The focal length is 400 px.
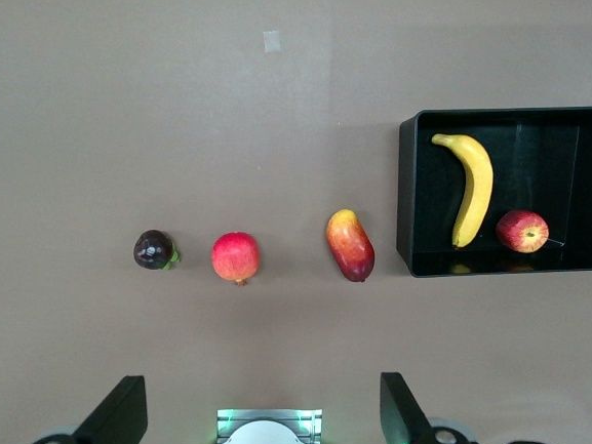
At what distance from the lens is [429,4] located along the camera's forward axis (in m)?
0.611

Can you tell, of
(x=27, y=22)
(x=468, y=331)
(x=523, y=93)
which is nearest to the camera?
(x=27, y=22)

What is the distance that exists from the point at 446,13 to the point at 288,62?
0.827ft

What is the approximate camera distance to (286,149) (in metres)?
0.641

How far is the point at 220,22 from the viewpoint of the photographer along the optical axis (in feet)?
1.966

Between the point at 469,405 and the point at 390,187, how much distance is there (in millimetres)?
453

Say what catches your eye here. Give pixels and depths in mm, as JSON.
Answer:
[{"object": "box", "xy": [406, 203], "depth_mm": 608}]

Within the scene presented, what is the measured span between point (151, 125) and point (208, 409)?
514 mm

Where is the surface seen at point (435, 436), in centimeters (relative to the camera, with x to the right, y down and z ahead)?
(3.7, 5.7, 10.5)

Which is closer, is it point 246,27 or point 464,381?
point 246,27

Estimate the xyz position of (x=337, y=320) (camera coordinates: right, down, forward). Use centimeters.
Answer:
(7.3, 17.5, 70.2)

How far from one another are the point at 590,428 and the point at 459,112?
2.280 feet

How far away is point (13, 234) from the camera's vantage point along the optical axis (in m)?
0.643

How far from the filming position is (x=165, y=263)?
0.628 m

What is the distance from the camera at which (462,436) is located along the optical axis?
0.343ft

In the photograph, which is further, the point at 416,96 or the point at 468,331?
the point at 468,331

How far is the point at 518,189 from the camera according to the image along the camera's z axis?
67.5 centimetres

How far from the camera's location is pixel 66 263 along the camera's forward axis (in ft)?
2.157
